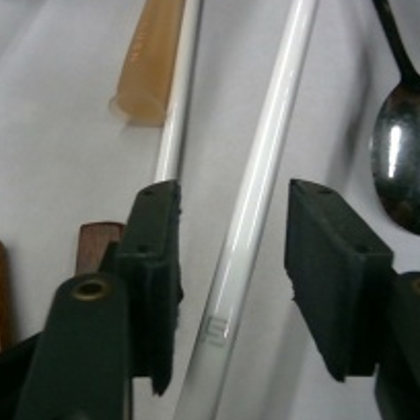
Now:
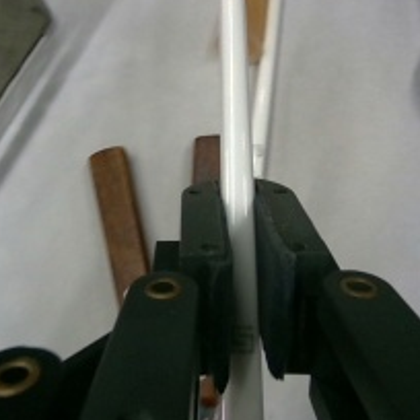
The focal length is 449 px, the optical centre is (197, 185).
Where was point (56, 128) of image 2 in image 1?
out of view
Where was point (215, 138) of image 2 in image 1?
[105, 226]
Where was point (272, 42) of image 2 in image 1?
[181, 99]
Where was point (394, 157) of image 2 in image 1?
hidden
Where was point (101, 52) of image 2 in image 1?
out of view
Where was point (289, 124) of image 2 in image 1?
[198, 201]
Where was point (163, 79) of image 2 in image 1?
[54, 146]
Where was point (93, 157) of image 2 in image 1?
out of view
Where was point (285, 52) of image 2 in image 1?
[196, 110]
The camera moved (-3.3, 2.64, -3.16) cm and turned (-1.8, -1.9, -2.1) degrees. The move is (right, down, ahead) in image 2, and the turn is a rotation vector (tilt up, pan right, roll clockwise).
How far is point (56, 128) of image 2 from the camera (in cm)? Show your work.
Match in image 1: out of view, so can't triangulate
Depth ≈ 20.1 cm
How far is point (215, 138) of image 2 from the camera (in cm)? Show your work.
Match in image 1: (105, 226)
Lens distortion: small
With the camera's turn undone = (105, 226) rotated by (1.8, 1.9, 2.1) degrees = (119, 209)
Parallax in x = 119 - 215 = -96 px
Pixels from centre = 119 - 197 = -78 px
Depth = (focal length · move right - pixels from centre · move ahead) / parallax = (449 · (-3.3) - (-78) · (-3.16)) / (-96) = (-1481.7 - 246.48) / (-96) = -1728.18 / (-96) = 18.0 cm
